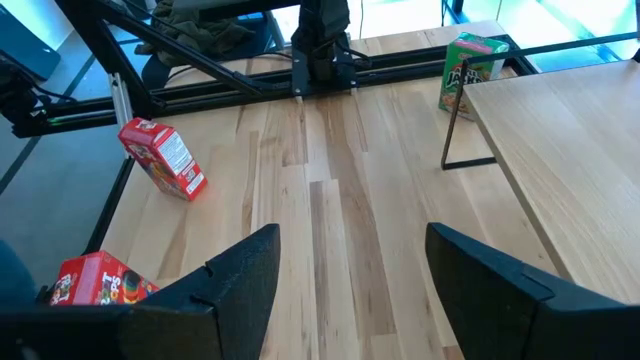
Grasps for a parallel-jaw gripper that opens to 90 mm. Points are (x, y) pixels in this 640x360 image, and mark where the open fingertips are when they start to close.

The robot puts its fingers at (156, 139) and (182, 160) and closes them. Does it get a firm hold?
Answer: No

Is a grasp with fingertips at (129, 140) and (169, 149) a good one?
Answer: No

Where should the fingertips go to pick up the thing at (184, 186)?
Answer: [[136, 167], [177, 128]]

